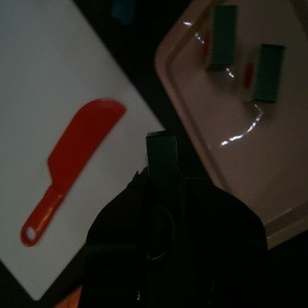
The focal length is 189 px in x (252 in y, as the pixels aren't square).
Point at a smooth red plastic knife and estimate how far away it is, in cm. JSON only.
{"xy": [75, 160], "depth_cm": 22.8}
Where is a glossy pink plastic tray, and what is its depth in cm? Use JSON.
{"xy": [211, 114], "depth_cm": 20.6}
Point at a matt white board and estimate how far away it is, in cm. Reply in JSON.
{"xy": [48, 84], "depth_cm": 21.6}
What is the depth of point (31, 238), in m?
0.252
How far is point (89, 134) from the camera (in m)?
0.220
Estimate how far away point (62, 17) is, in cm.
20.2
